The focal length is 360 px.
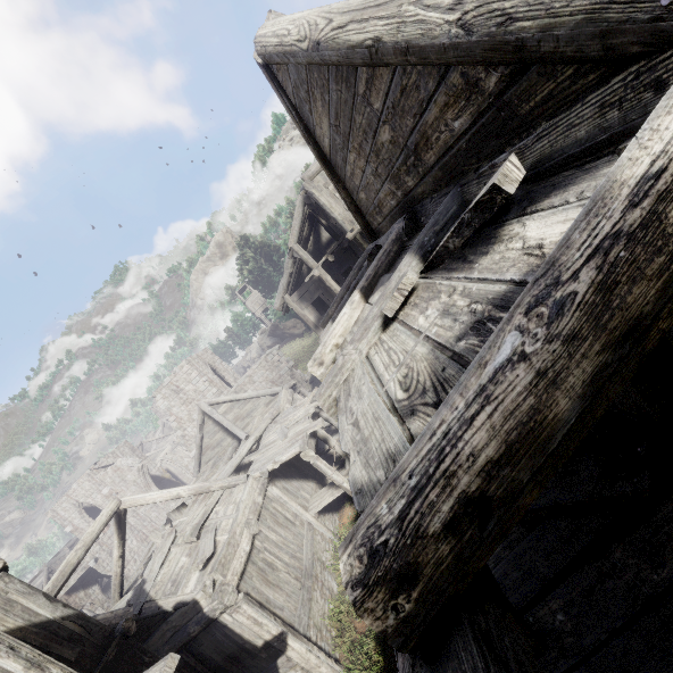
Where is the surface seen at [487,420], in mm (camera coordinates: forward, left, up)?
(1120, -469, -262)

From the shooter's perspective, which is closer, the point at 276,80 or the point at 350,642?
the point at 276,80

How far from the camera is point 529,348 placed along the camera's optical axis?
111 centimetres

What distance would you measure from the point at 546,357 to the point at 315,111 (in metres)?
5.17

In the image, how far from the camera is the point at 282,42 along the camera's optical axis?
13.2 ft

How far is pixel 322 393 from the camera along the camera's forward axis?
3.46m

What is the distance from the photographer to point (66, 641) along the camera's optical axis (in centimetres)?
616

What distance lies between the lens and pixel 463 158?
2.99m

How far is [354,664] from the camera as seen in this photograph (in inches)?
350

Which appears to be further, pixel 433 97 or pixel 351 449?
pixel 433 97

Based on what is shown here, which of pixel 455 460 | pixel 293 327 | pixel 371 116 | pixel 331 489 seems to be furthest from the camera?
pixel 293 327

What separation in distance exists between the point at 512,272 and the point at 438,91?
5.33 feet

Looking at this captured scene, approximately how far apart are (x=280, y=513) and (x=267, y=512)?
24.2 inches

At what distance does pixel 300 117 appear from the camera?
584 cm

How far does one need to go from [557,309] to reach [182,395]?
33296 millimetres

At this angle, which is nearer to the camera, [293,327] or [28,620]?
[28,620]

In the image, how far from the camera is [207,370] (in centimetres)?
3253

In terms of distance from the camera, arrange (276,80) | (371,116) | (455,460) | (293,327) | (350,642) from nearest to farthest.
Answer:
(455,460)
(371,116)
(276,80)
(350,642)
(293,327)

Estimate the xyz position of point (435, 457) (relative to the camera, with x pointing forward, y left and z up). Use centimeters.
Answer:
(117, -32, -40)

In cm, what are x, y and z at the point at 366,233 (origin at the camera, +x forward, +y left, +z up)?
(899, -74, 251)

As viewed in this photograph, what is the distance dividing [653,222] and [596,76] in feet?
3.30

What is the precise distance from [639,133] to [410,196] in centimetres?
374

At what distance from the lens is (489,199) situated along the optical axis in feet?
6.38
